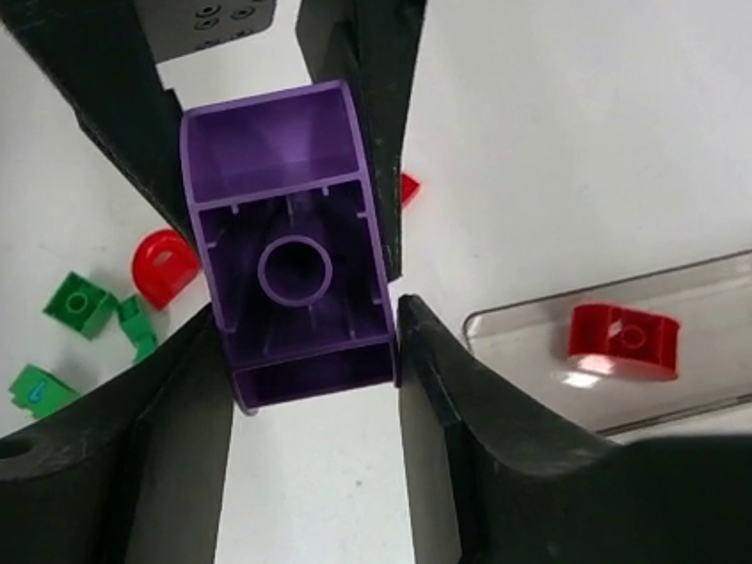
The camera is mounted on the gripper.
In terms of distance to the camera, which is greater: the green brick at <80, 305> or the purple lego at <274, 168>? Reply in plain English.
It would be the green brick.
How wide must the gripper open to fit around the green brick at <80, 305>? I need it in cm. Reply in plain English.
Around 3.7 cm, I'd say.
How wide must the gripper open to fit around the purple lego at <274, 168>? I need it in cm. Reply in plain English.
That'd be about 3.3 cm.
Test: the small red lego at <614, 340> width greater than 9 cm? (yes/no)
No
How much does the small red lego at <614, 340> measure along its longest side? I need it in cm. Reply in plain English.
Maybe 6.0 cm.
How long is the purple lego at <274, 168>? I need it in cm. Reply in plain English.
I make the purple lego at <274, 168> about 6.0 cm.
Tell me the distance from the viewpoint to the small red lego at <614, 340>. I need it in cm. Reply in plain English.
40.6 cm from the camera.
